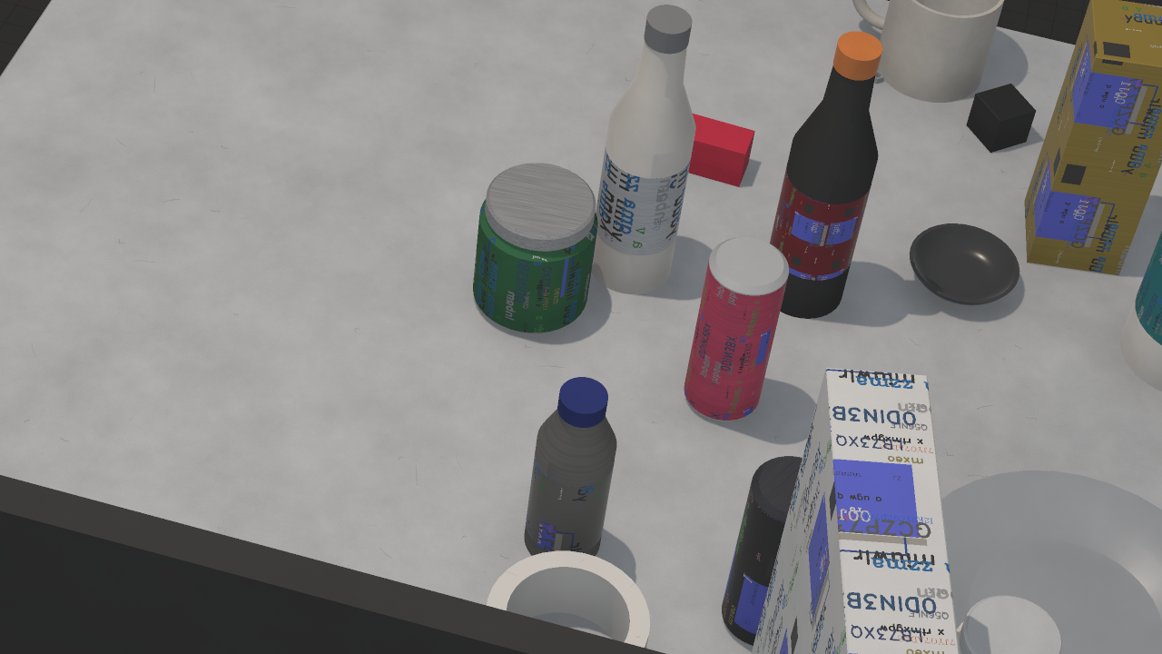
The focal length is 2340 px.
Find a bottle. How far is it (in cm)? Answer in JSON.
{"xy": [829, 183], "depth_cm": 158.9}
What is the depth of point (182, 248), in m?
1.673
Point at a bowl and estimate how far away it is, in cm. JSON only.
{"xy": [964, 263], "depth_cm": 173.6}
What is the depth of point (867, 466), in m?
1.195
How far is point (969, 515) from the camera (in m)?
1.557
